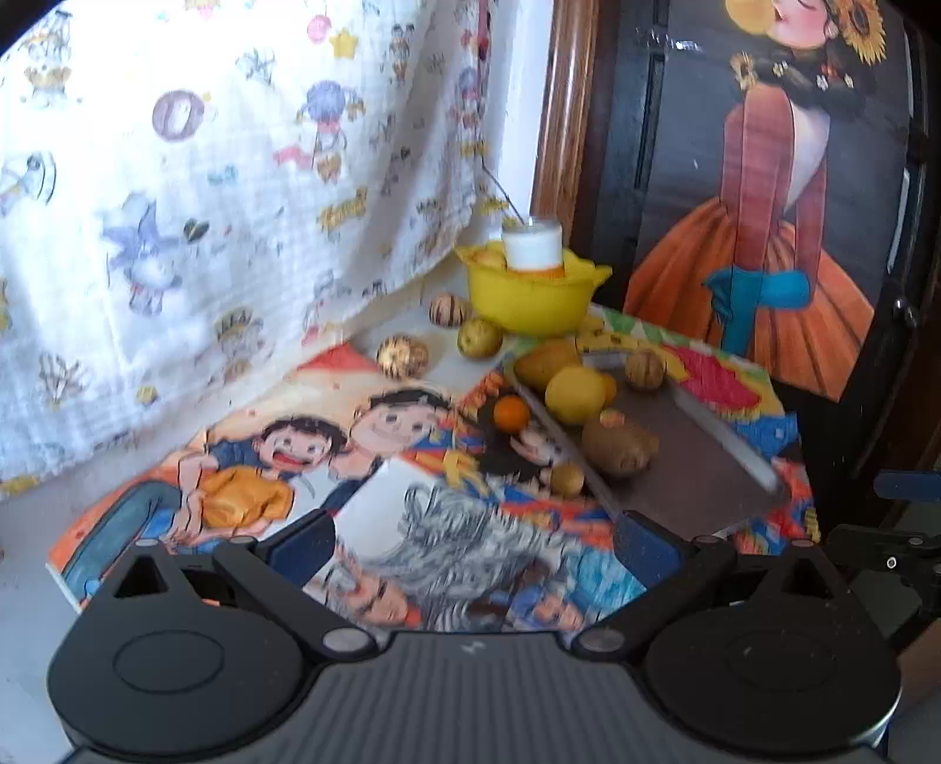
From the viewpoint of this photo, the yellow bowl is 54.5 cm away.
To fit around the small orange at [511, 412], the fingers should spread 3.4 cm.
